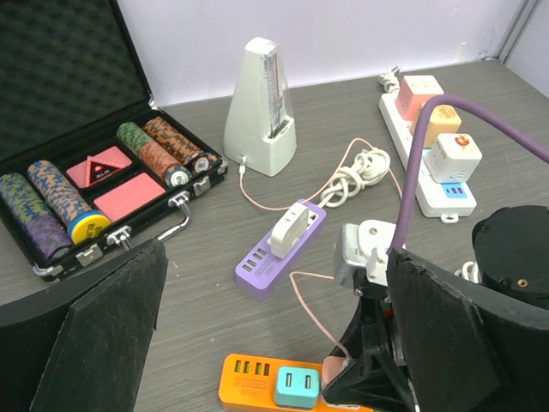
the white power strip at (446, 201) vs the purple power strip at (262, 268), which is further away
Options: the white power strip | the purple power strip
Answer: the white power strip
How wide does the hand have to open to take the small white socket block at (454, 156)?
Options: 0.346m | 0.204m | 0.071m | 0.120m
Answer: 0.071m
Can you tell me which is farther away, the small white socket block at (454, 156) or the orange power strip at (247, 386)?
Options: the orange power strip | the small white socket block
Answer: the small white socket block
